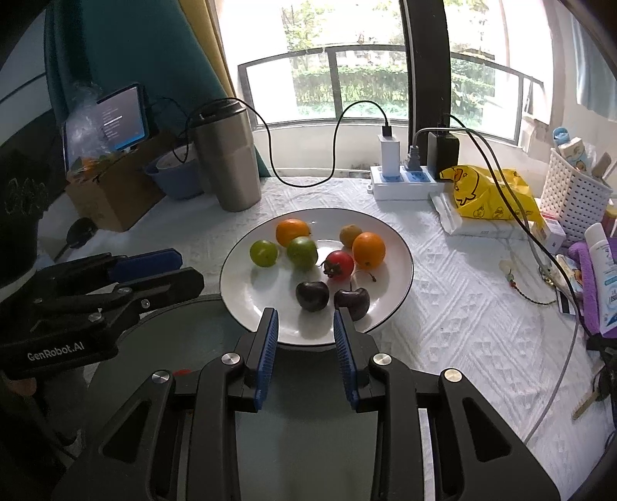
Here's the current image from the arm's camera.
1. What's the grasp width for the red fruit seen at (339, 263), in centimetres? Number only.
2.6
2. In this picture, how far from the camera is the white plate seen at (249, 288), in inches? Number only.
9.0
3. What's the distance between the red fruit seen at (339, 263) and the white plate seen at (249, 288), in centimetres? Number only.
9.2
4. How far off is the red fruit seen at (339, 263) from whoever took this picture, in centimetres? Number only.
20.5
